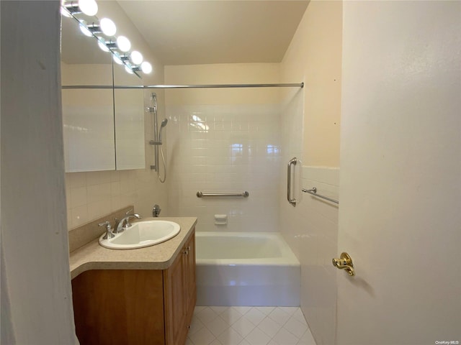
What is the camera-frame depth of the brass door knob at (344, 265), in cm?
63.2
